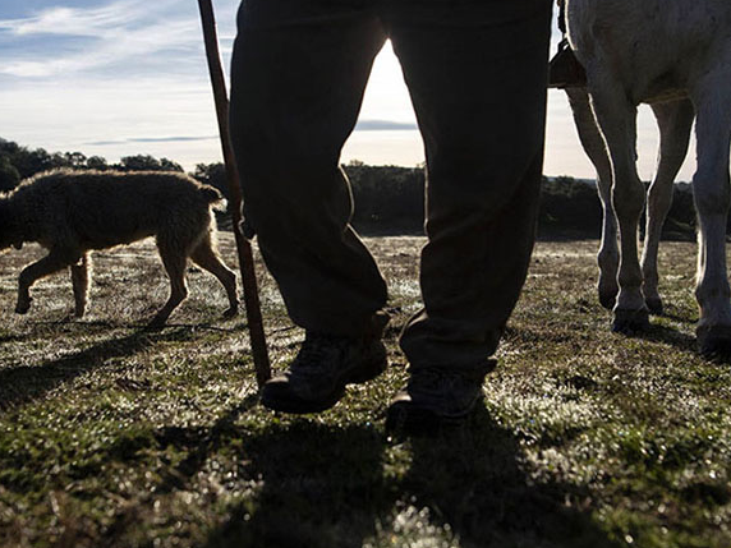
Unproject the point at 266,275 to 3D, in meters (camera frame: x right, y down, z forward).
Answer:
(-1.30, 0.02, 9.36)

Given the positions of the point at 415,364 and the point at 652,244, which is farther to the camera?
the point at 652,244

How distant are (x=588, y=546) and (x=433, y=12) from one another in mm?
1629

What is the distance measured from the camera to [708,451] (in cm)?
198

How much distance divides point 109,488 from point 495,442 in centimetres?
106

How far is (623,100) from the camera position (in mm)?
3992

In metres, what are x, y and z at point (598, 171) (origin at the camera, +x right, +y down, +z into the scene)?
(1.82, -0.80, 5.61)

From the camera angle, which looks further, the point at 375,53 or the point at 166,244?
the point at 166,244

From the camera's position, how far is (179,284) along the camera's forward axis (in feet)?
21.2

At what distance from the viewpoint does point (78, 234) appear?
687cm

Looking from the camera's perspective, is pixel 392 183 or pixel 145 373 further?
pixel 392 183

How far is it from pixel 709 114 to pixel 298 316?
7.51ft

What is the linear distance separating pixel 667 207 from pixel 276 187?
13.3ft

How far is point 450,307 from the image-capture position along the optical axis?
2.35m

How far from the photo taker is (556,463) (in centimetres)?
192

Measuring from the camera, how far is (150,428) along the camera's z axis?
2.19 metres

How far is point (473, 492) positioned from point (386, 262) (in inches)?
393

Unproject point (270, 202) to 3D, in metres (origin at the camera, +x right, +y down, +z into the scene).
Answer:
(-0.30, -0.23, 2.27)

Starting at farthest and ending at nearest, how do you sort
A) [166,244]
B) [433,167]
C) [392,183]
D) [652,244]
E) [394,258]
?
[392,183] > [394,258] > [166,244] > [652,244] > [433,167]

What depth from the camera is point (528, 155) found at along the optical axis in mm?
2300

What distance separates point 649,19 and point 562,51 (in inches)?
60.4

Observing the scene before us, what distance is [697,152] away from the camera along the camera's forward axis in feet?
11.4

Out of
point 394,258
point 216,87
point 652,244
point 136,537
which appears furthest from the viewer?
point 394,258
